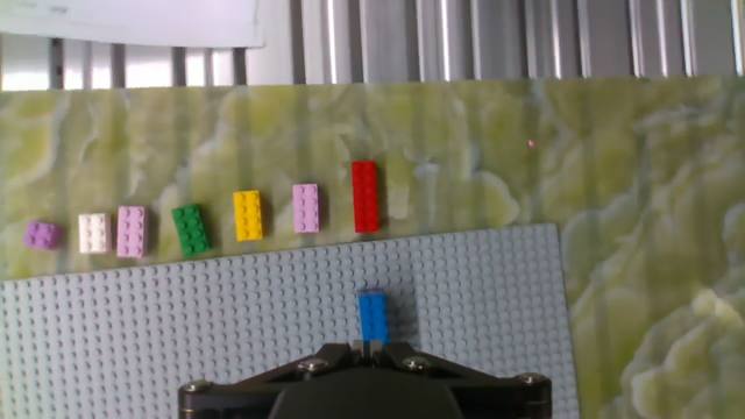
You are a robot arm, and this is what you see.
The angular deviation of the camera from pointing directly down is 3 degrees.
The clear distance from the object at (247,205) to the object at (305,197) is 21 millimeters.
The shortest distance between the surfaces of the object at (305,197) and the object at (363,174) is 23 millimeters.
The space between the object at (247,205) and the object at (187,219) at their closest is 18 millimeters.
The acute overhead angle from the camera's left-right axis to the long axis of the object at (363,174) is 90 degrees.
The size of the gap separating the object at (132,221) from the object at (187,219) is 18 millimeters.
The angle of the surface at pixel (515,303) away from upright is 90 degrees.
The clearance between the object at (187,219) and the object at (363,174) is 94 millimeters.
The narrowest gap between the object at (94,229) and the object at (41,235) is 13 millimeters.
